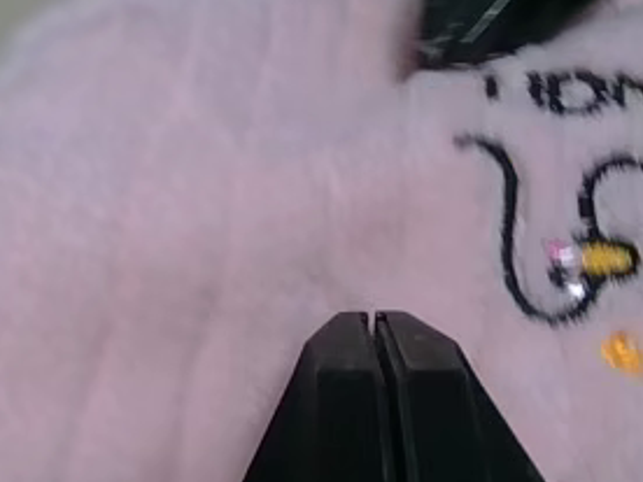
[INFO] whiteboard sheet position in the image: No whiteboard sheet in view
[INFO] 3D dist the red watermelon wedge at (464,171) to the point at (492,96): No red watermelon wedge in view
[INFO] the point at (338,334) vs the point at (99,50) nearer: The point at (338,334)
[INFO] can see the pink terry: Yes
